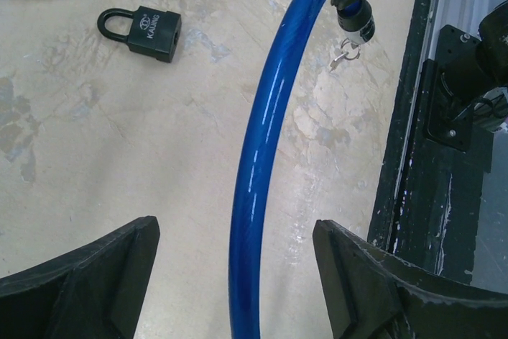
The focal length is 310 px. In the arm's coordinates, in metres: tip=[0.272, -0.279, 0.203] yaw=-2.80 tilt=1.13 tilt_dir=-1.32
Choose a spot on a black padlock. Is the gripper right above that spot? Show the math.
Black padlock: pixel (151, 39)
Going straight down, the gripper lands at: (235, 225)
Offset right in the picture ≈ -0.076 m
Offset up in the picture ≈ 0.219 m
Picture right, in the arm's axes = (cos(yaw), sin(yaw)) = (cos(-2.80), sin(-2.80)) = (-0.942, -0.335)
Picture up, in the arm's axes = (-sin(yaw), cos(yaw)) = (0.335, -0.942)
Move = offset right * picture right + offset up * picture up = -0.076 * (-0.942, -0.335) + 0.219 * (0.335, -0.942) = (0.145, -0.181) m
Goal = tip + move = (0.272, -0.279) + (0.145, -0.181) = (0.417, -0.460) m
Length of the move = sqrt(0.145^2 + (-0.181)^2) = 0.232 m
Lined up (within 0.02 m)? 0.232 >= 0.02, so no
